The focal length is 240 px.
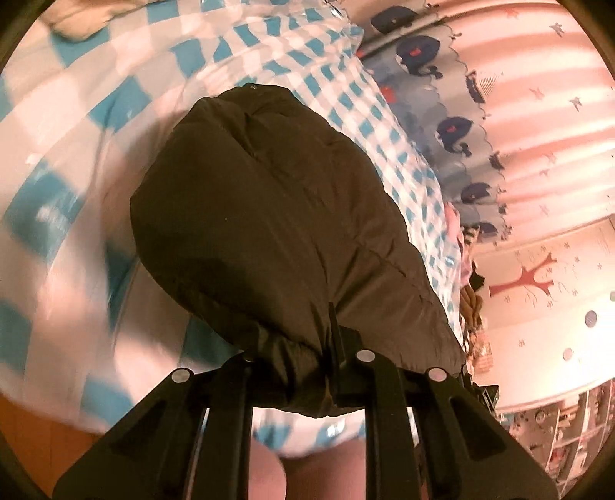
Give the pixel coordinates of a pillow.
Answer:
(77, 19)

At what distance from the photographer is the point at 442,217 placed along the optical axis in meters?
0.995

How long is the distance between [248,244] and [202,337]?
11.0cm

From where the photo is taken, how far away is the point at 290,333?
0.096 meters

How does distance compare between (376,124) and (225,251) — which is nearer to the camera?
(225,251)

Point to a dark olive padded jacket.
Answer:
(277,215)

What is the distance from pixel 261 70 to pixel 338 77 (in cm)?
35.1

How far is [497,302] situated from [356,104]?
5.690ft

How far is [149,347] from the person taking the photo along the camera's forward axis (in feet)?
0.421

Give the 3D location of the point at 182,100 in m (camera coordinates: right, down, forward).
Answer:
(-0.125, -0.153, 0.179)

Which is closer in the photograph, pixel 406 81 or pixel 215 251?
pixel 215 251

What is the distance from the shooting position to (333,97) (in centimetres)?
52.7

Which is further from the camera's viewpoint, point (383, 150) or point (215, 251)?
point (383, 150)

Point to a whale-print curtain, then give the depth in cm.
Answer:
[441, 127], 90.2 cm

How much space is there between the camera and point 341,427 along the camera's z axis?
0.914 ft

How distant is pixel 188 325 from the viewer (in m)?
0.161

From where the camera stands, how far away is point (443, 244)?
1.062 meters

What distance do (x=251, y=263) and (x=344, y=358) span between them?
0.056 meters

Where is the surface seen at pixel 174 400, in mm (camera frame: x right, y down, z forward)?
(-40, 45, 52)

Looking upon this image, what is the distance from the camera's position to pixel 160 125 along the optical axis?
0.153 meters
